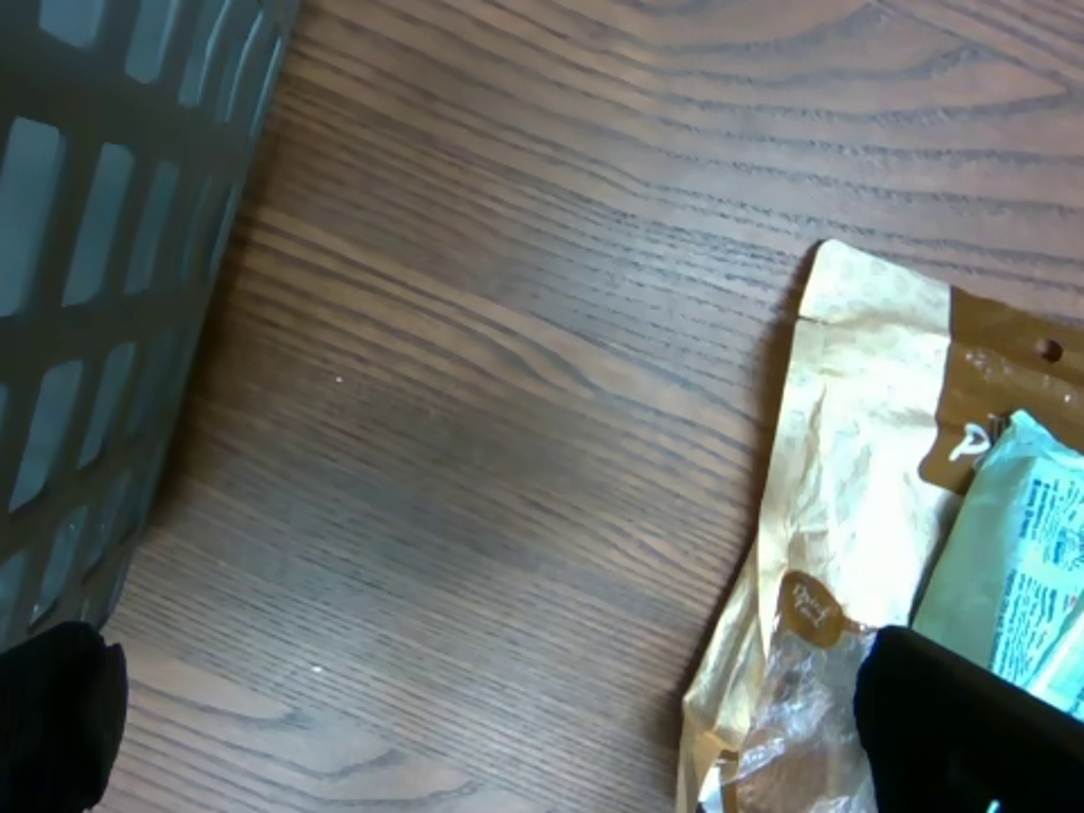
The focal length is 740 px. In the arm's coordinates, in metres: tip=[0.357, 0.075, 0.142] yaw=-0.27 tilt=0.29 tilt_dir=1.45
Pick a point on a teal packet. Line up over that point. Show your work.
Teal packet: at (1053, 588)
Going straight down, the gripper lands at: (483, 437)
Error right in the picture: about 0.152 m
Error up in the picture: about -0.028 m
Picture right, in the arm's axes = (cos(yaw), sin(yaw)) = (cos(-0.27), sin(-0.27)) = (0.964, -0.267)
Picture up, in the arm's axes = (-sin(yaw), cos(yaw)) = (0.267, 0.964)
Move = error right * picture right + error up * picture up = 0.152 * (0.964, -0.267) + (-0.028) * (0.267, 0.964) = (0.139, -0.068) m
Goal = tip + move = (0.357, 0.075) + (0.139, -0.068) = (0.496, 0.007) m
Length of the move = sqrt(0.139^2 + (-0.068)^2) = 0.155 m
Lined up before moving (within 0.02 m)? 0.155 >= 0.02, so no
